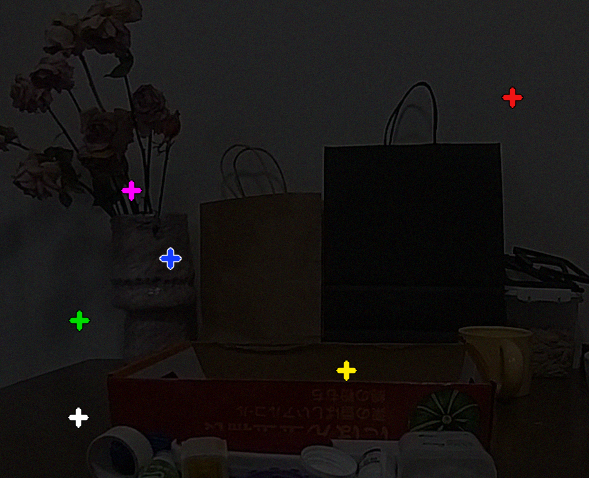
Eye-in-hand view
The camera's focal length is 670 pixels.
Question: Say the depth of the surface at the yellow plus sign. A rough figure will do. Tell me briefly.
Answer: Maybe 76 centimeters.

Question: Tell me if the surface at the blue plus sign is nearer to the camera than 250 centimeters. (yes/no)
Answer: Yes.

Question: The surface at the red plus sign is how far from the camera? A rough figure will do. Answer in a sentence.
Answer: The surface at the red plus sign sits about 100 centimeters away.

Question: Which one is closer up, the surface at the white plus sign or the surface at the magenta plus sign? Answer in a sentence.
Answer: The surface at the white plus sign is in front.

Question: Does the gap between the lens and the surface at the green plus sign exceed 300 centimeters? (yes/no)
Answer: No.

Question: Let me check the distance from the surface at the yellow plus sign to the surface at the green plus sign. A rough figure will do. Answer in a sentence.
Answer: I'd say 61 centimeters.

